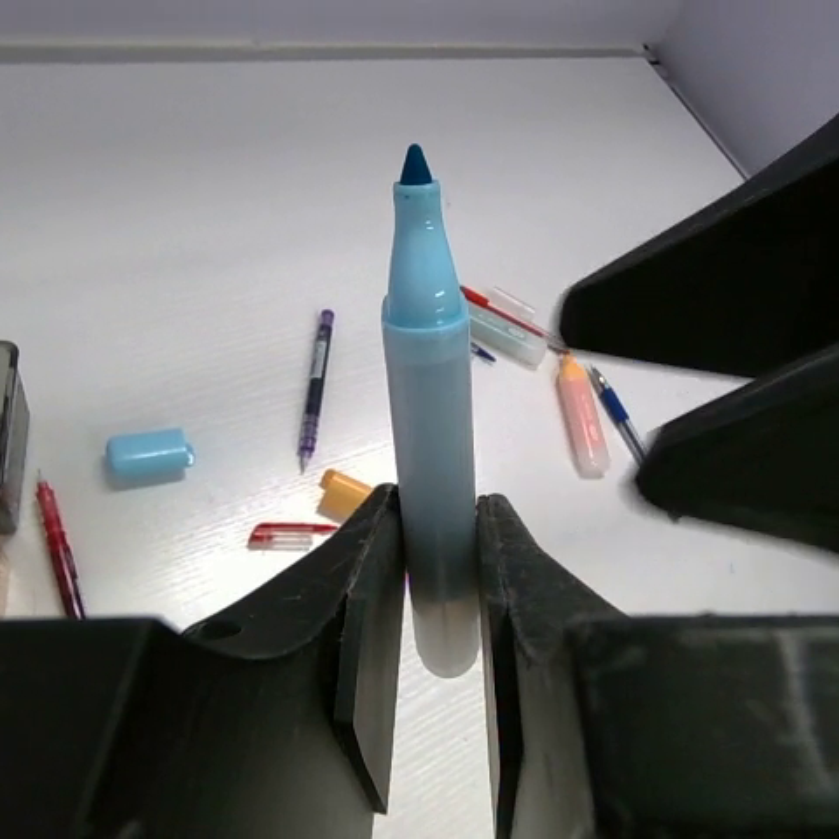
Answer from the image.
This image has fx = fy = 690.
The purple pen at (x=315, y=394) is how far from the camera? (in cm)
roughly 43.9 cm

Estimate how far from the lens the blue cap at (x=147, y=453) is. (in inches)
roughly 14.6 in

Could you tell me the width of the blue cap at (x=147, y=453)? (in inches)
roughly 1.0 in

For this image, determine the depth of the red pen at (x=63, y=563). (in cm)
roughly 34.0 cm

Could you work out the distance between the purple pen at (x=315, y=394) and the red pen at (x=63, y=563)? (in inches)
roughly 6.7 in

